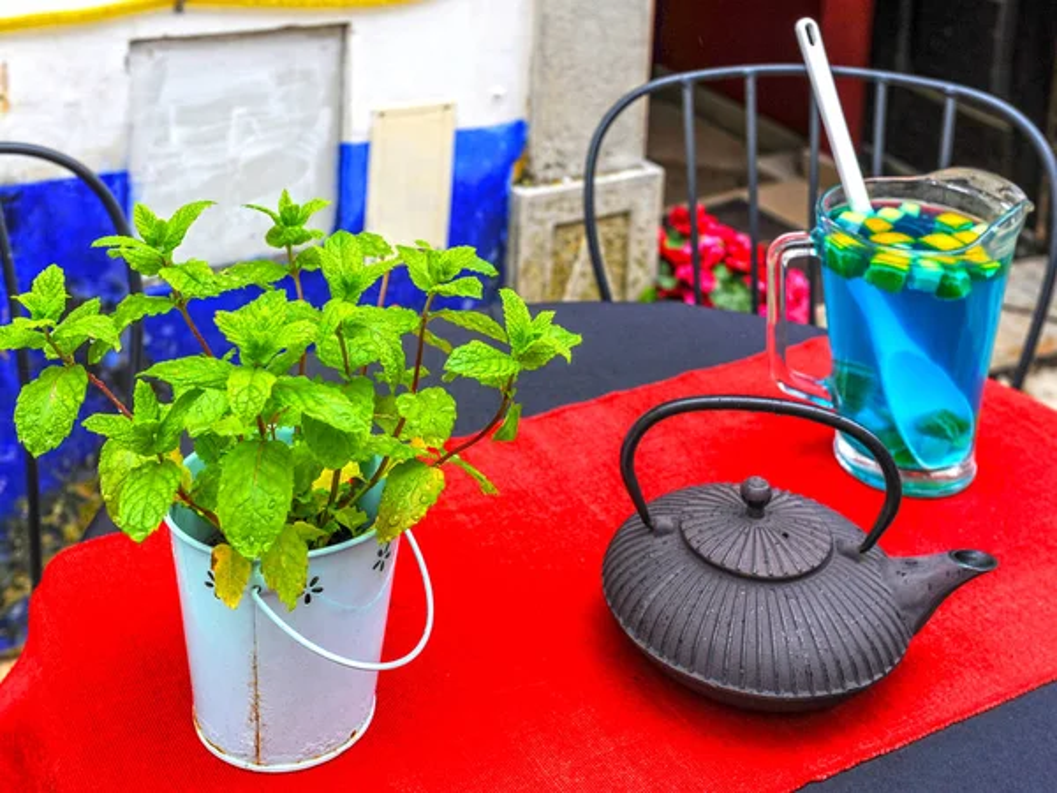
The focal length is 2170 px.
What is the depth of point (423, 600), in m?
1.164
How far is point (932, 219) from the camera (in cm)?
127.4
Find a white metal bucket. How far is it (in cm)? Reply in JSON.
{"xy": [286, 652], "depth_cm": 101.7}
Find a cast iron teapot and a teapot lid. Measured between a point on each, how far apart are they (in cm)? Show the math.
Cast iron teapot: pixel (768, 580), depth: about 107.9 cm
Teapot lid: pixel (758, 529), depth: about 110.1 cm
Offset in the image plane: about 2.4 cm
Depth offset = 110.1 - 107.9 = 2.2 cm
Total distance = sqrt(offset in the image plane^2 + depth offset^2) = sqrt(2.4^2 + 2.2^2) = 3.3 cm
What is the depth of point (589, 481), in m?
1.276
